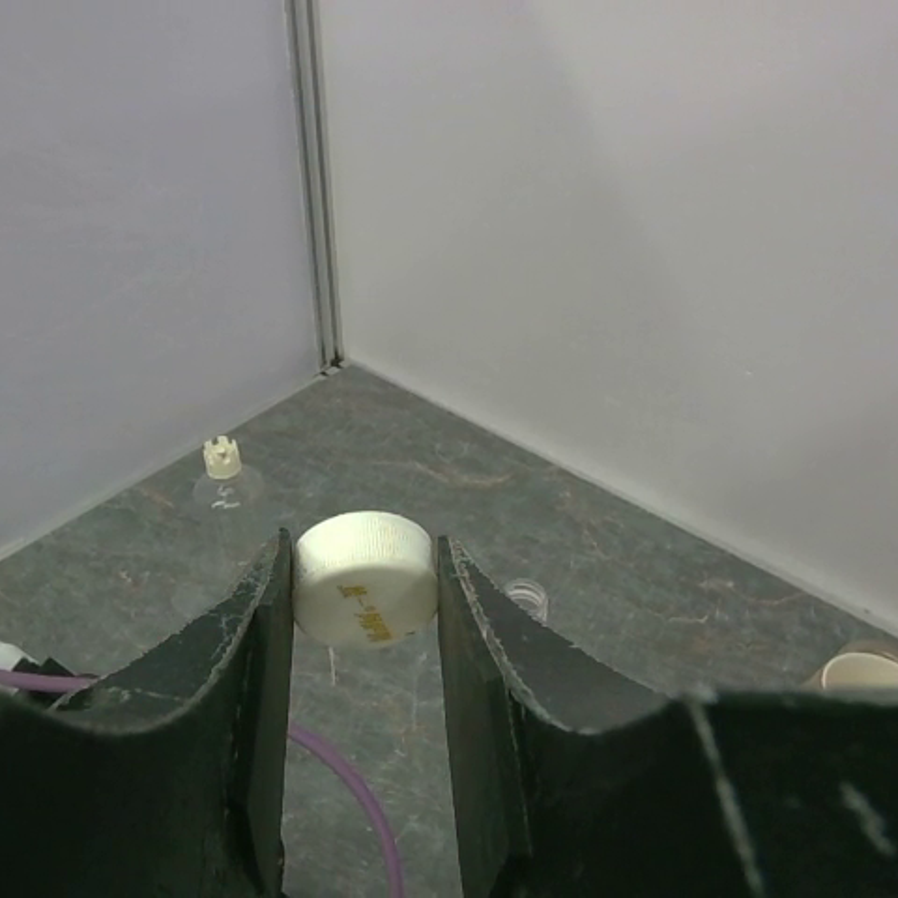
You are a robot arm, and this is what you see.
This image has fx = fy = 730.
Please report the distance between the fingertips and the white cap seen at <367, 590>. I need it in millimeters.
15 mm.
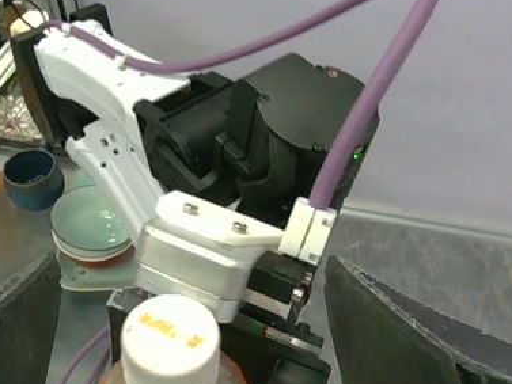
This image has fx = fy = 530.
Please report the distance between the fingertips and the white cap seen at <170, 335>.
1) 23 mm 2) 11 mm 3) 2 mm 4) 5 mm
1) 23 mm
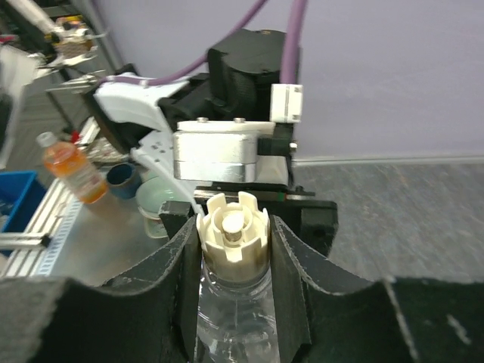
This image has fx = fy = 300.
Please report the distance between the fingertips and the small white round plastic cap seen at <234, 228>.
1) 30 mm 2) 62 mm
1) 30 mm
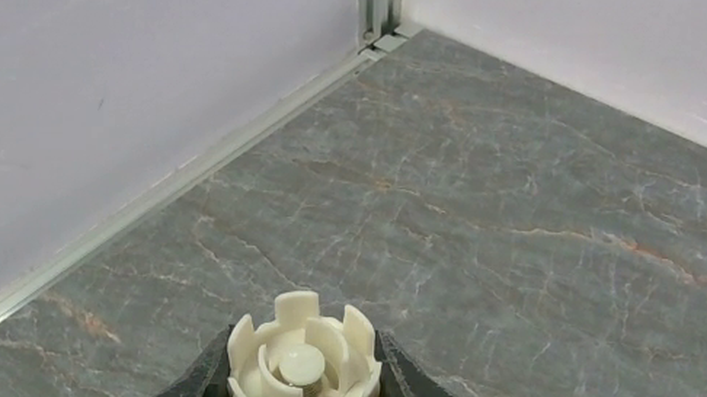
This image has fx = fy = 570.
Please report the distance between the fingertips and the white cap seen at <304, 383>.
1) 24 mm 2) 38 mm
2) 38 mm
